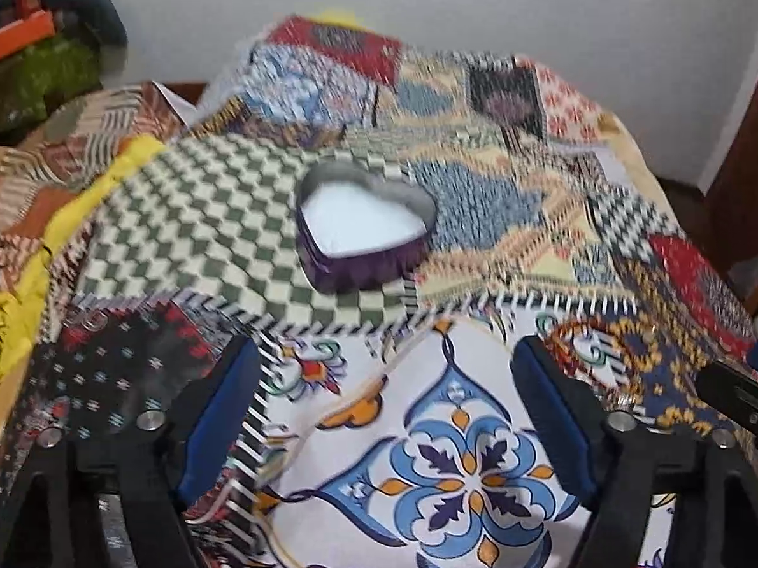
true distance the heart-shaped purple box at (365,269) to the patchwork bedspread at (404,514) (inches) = 6.0
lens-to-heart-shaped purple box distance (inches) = 9.7
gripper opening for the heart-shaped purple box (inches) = 3.6
